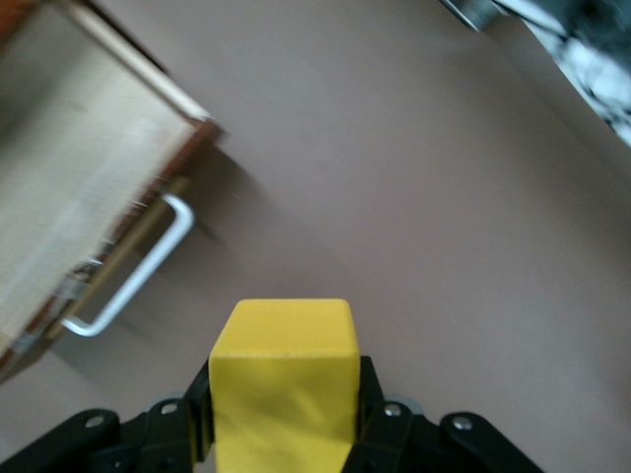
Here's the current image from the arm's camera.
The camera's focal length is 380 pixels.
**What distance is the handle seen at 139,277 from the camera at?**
36.3 centimetres

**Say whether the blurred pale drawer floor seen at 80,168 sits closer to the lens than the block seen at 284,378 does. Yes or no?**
no

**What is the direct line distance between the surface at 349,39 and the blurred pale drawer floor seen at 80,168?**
36.1 centimetres

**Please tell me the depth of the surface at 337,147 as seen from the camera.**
50.9 centimetres

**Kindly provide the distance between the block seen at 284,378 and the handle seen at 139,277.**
28.7 centimetres

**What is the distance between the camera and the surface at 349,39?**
50.3 centimetres

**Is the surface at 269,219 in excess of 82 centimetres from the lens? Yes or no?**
no

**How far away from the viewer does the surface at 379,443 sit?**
9.5 centimetres

